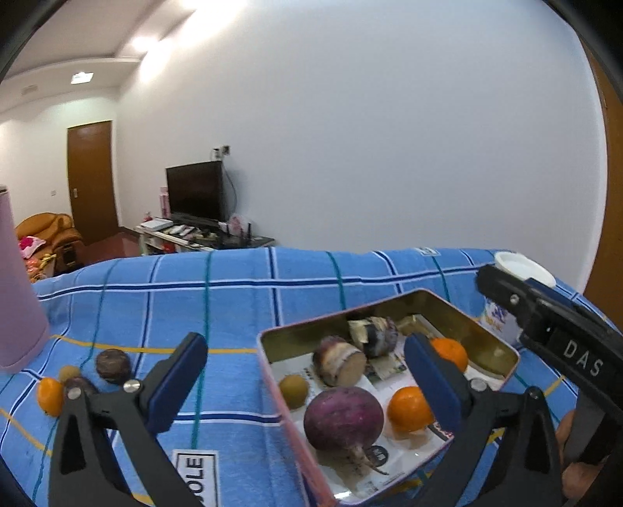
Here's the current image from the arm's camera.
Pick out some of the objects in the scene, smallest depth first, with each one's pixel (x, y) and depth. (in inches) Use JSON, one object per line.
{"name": "purple round vegetable", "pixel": [350, 419], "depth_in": 4.6}
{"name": "orange fruit", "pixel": [408, 411], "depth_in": 5.2}
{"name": "small green-brown fruit", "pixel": [294, 389], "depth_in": 6.5}
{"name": "orange fruit", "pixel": [449, 349], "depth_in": 6.9}
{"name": "black television", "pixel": [196, 192], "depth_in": 65.7}
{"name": "white tv stand", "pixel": [150, 242], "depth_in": 77.7}

